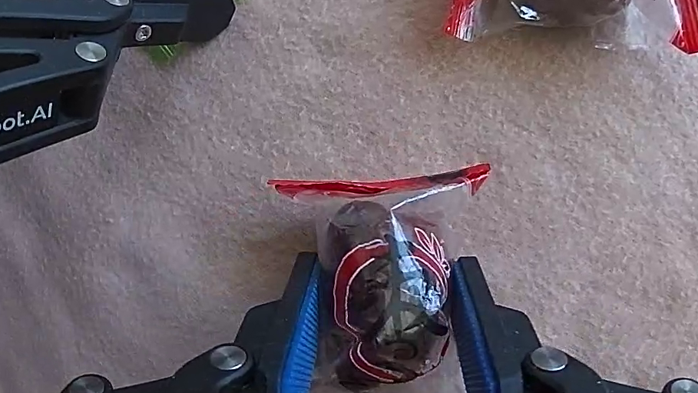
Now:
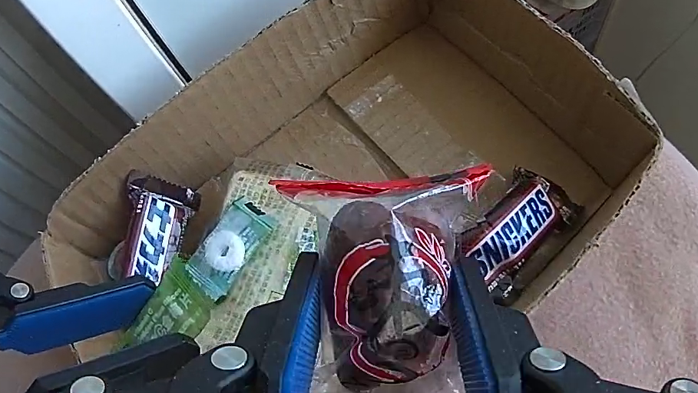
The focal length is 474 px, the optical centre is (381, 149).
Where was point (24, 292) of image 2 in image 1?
moved
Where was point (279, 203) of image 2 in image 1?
out of view
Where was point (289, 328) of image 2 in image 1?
on the gripper
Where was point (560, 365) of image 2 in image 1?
on the gripper
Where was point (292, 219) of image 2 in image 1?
out of view
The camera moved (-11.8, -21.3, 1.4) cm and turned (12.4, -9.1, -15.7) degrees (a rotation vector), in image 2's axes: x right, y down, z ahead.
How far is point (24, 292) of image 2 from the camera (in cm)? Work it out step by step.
Match in image 1: it moved, so can't triangulate
Depth by eye ≈ 11.1 cm
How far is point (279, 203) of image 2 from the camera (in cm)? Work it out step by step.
Match in image 1: out of view, so can't triangulate
Depth by eye ≈ 20.9 cm
